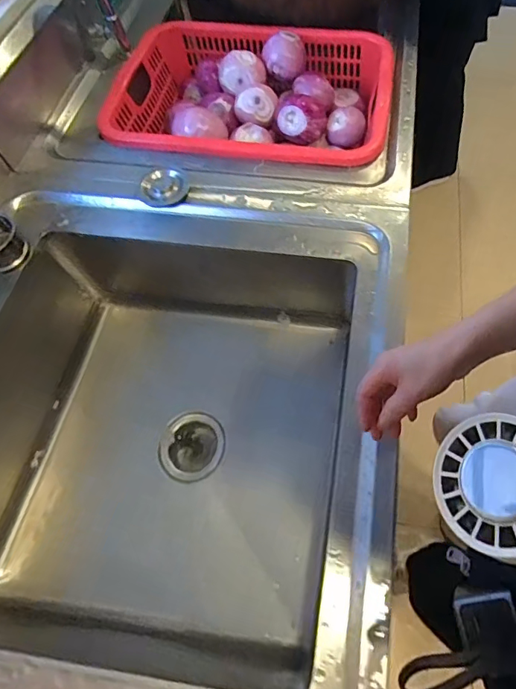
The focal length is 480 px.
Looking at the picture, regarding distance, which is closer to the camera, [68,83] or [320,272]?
[320,272]

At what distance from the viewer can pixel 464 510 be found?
0.797ft

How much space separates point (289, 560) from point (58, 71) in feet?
3.07

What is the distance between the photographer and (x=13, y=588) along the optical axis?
803 millimetres

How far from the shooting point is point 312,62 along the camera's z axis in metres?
0.91

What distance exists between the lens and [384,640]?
1.689 feet

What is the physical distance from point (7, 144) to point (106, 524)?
659 mm

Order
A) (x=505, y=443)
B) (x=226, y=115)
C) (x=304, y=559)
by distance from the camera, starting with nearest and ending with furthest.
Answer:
1. (x=505, y=443)
2. (x=304, y=559)
3. (x=226, y=115)

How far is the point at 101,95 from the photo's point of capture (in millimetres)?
953

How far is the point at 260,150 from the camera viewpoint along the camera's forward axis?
2.524ft

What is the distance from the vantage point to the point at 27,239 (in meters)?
0.78

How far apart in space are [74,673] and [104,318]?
0.54m

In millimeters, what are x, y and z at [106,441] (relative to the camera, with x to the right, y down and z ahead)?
(-240, 147, 868)

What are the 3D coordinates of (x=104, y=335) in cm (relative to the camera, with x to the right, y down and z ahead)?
(-27.0, -2.7, 91.9)

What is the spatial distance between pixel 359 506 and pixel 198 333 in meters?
0.46

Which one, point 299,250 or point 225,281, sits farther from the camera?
point 225,281

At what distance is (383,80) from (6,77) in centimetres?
65.8

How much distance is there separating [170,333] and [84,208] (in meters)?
0.27

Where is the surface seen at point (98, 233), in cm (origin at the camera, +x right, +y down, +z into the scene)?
(-24.0, -17.7, 75.4)

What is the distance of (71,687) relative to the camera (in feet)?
1.80

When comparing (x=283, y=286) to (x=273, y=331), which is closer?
(x=283, y=286)

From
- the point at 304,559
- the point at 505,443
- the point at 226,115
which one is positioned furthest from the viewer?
the point at 226,115

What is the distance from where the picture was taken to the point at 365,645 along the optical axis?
1.688 ft
